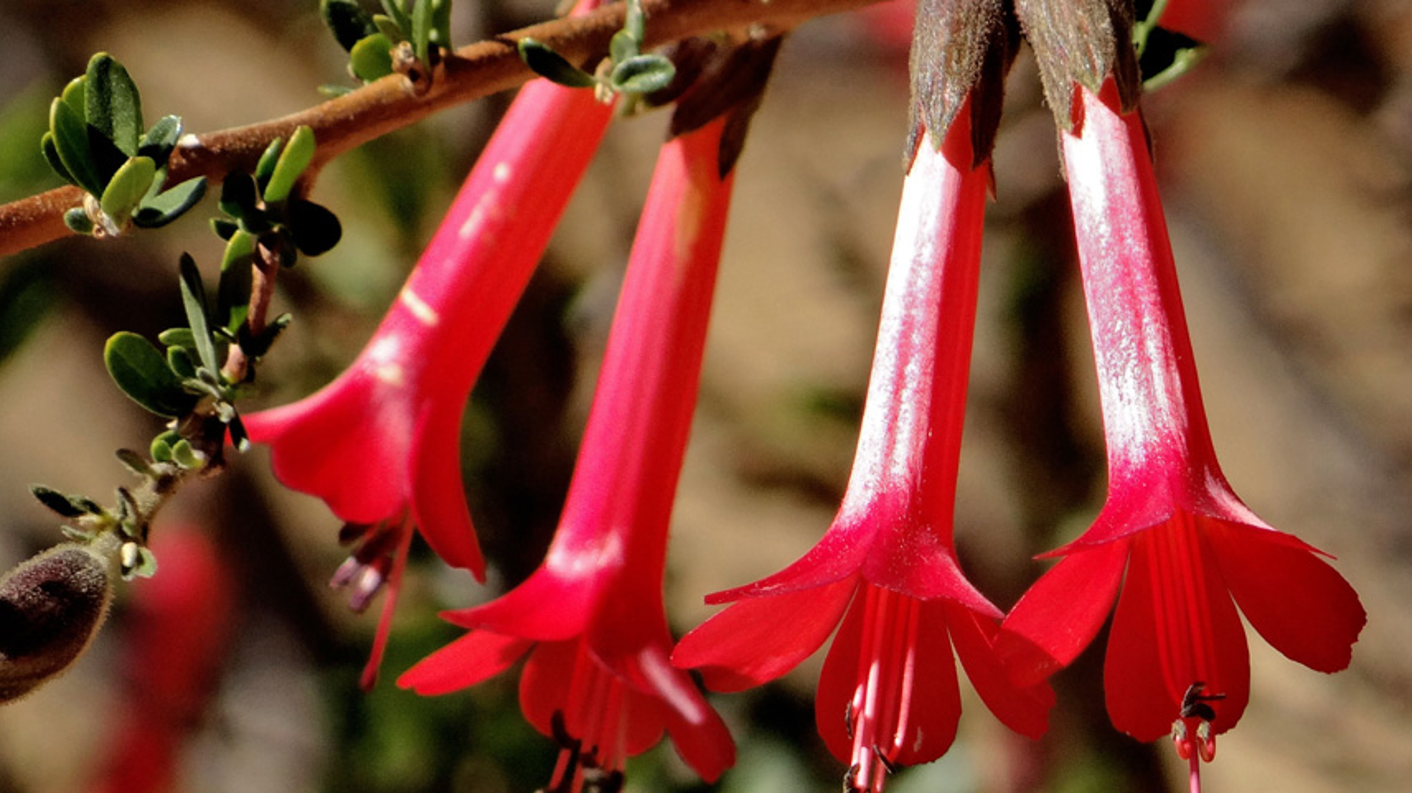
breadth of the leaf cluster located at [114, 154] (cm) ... 1.2
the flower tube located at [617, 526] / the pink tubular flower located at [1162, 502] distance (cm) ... 5.0
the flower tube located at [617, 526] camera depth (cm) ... 20.2
